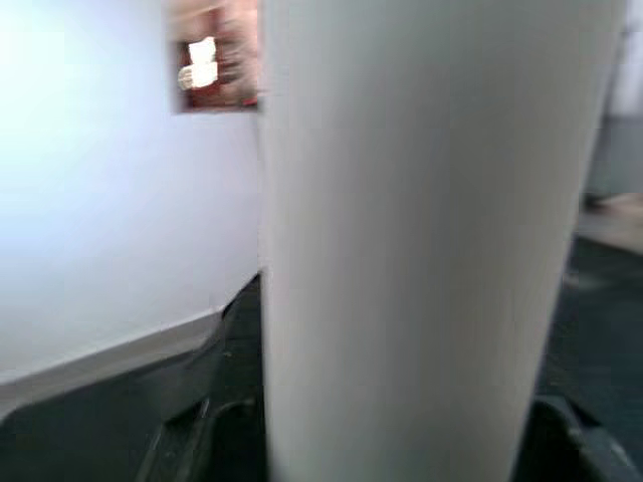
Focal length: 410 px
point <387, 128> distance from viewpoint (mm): 49
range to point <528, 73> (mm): 46
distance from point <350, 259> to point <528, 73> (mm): 30
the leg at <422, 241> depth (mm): 50
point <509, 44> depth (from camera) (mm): 45
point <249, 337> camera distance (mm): 66
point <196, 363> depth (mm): 67
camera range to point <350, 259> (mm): 52
